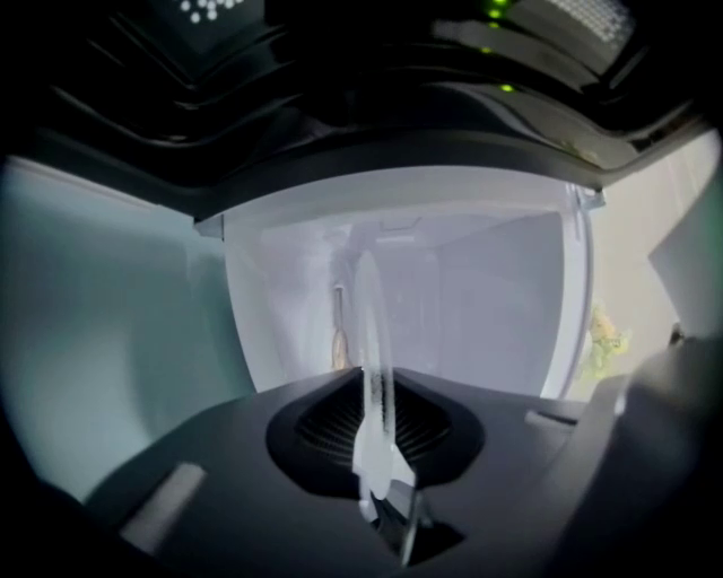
Question: Estimate depth: pixel (259,231).
Answer: 85 mm.

Question: Depth to pixel (472,276), please.
Answer: 241 mm.

Question: Tell me which of pixel (276,224) and pixel (470,260) sits nearer to the lens.
Answer: Pixel (276,224).

Question: Say which is nearer to the lens: pixel (488,182) or pixel (219,290).
Answer: Pixel (488,182).

Question: From where this photo was taken, how far away is pixel (432,313)?
Answer: 338 mm.

